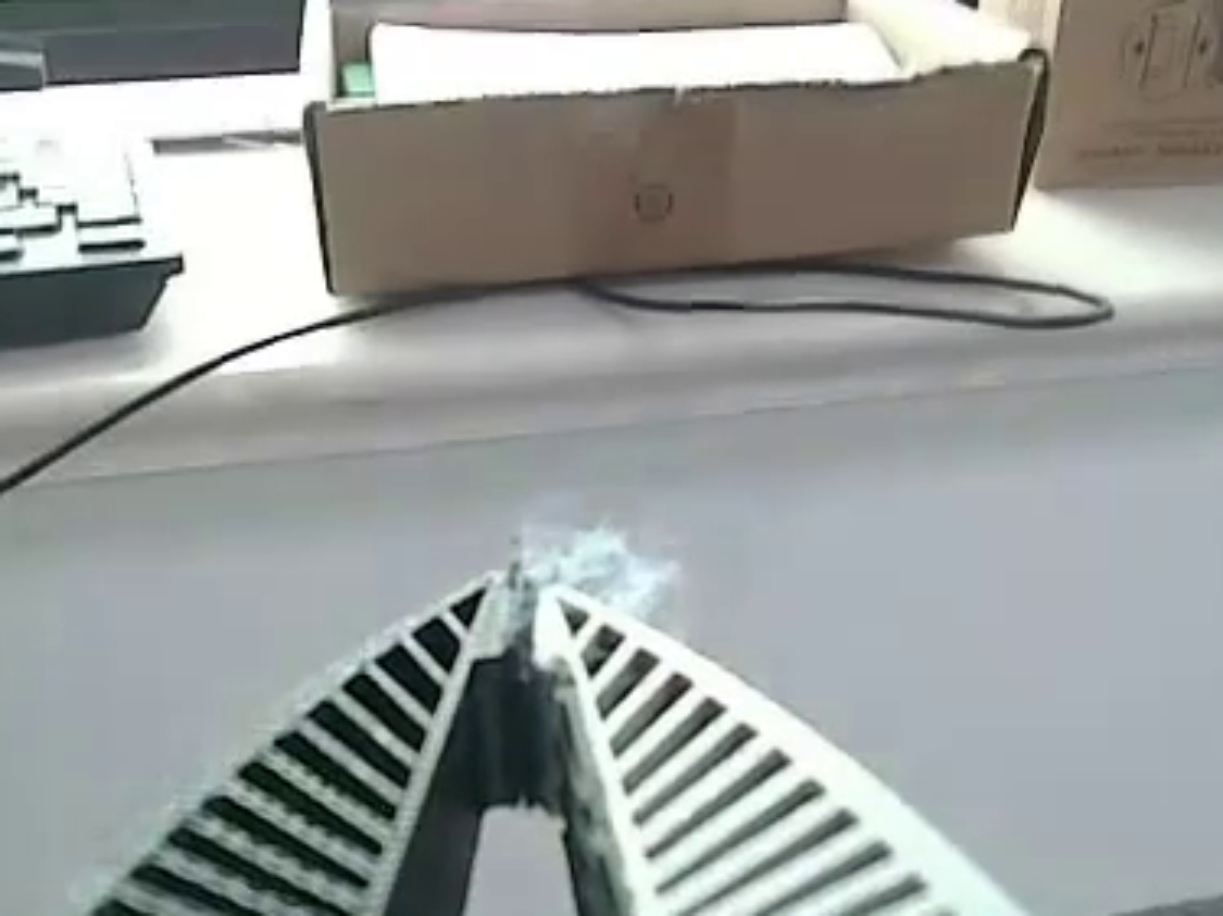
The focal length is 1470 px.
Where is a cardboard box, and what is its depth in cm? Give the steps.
Pixel: (640, 177)
Edge pixels: (307, 146), (1034, 112)
Apparent size = √((1034 − 307)² + (146 − 112)²) = 728 px
Real size ≈ 18.4 cm
Depth = focal length × real size / apparent size = 1470 × 18.4 / 728 = 37.2 cm
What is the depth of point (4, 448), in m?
0.339
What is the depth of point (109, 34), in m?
0.599
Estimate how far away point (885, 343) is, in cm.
38.5
